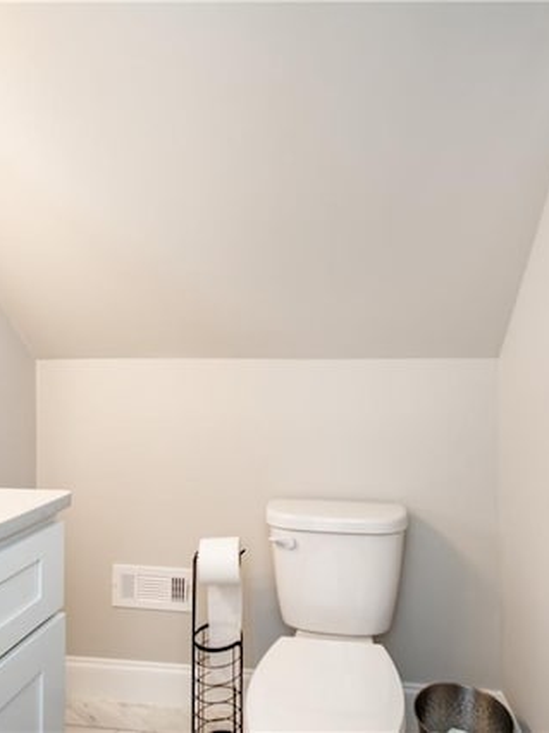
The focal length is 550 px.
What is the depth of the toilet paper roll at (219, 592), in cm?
165.8
